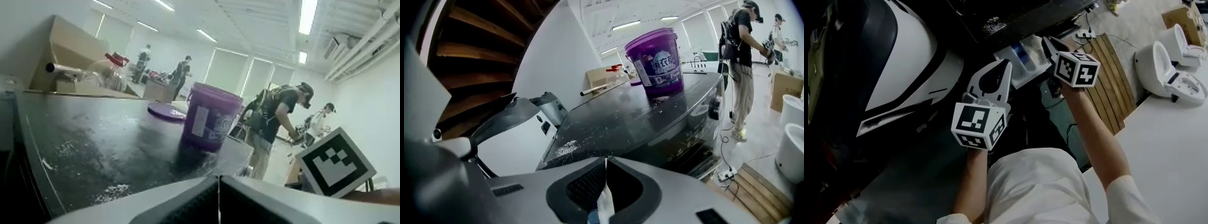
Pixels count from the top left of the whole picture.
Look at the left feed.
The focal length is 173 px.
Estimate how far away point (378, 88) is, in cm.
213.1
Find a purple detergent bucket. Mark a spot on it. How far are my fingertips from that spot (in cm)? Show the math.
Where the fingertips would meet: pixel (228, 172), depth ≈ 11.0 cm
Purple detergent bucket: pixel (212, 114), depth ≈ 46.5 cm
Forward = object depth − fingertip depth = 46.5 − 11.0 = 35.5 cm
Right of the fingertips ≈ -2.0 cm
Down from the fingertips ≈ 0.6 cm
Straight-line distance = √(forward² + right² + down²) = √(35.5² + (-2.0)² + 0.6²) = 35.6 cm
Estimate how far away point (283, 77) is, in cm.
432.7
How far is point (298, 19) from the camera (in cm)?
278.2
